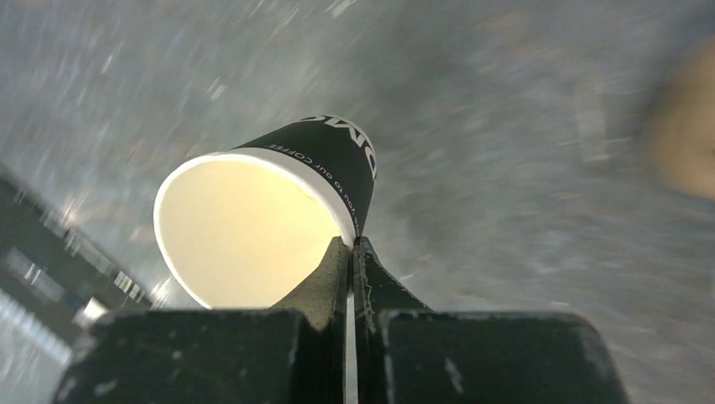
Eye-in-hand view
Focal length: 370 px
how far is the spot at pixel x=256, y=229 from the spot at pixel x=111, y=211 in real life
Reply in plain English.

Taking depth into account, the spot at pixel x=111, y=211 and the spot at pixel x=256, y=229 are 260 mm apart.

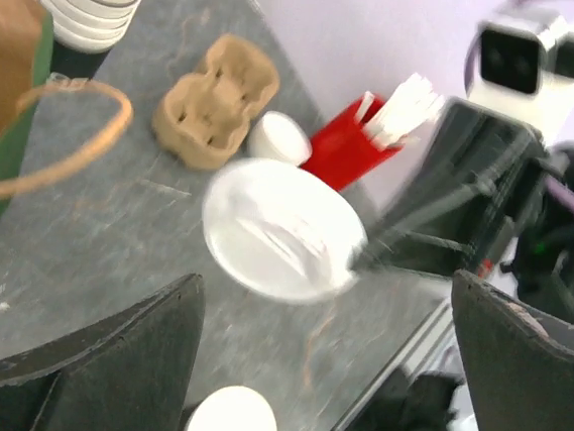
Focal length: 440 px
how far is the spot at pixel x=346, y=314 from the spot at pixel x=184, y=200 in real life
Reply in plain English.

Taking depth into account, the spot at pixel x=184, y=200 and the spot at pixel x=346, y=314 are 299 mm apart.

